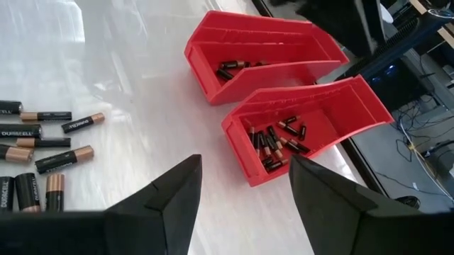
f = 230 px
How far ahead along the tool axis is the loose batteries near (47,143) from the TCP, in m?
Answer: About 0.112 m, forward only.
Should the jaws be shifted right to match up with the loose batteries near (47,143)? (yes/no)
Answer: no
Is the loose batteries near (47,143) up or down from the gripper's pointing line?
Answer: You'd move down.
